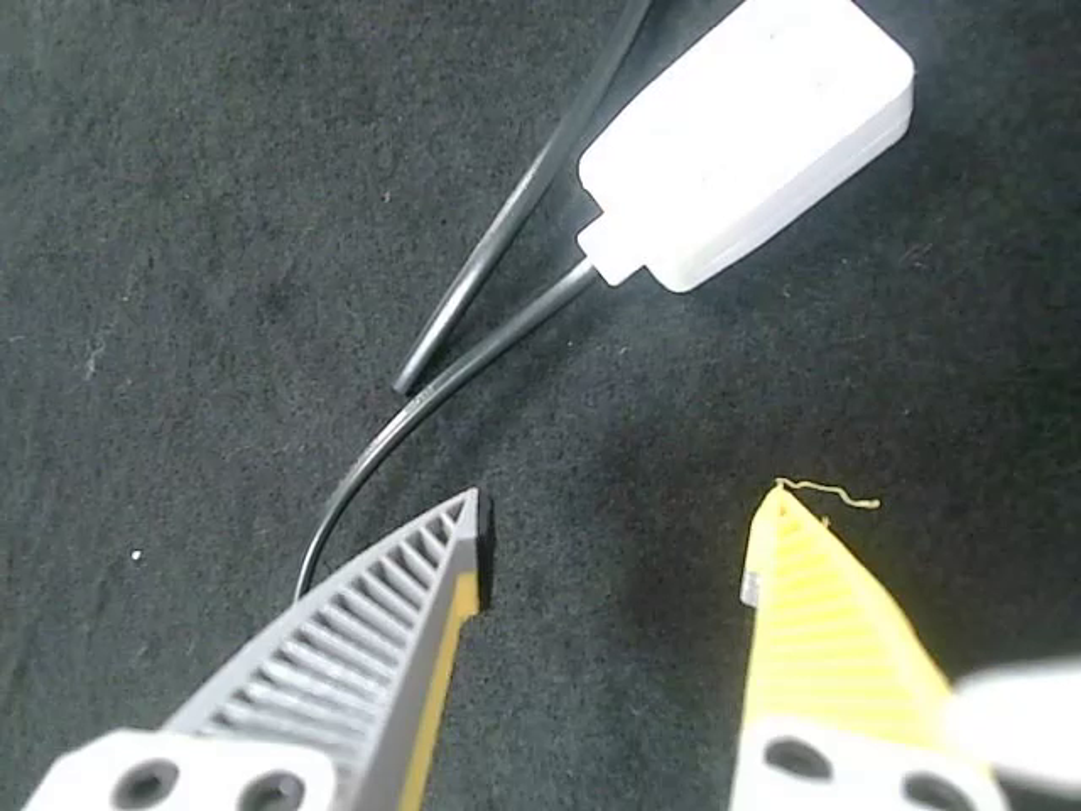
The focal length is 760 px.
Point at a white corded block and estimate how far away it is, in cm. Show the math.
Location: (789, 97)
Edges: (676, 65), (795, 216)
Size in the image = sqrt((795 - 676)^2 + (216 - 65)^2) = 192 px
Real size ≈ 3.2 cm
Distance from the camera = focal length * real size / size in the image = 760 * 3.2 / 192 = 12.7 cm
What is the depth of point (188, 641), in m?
0.175
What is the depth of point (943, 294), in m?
0.126
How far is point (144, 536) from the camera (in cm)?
18.5
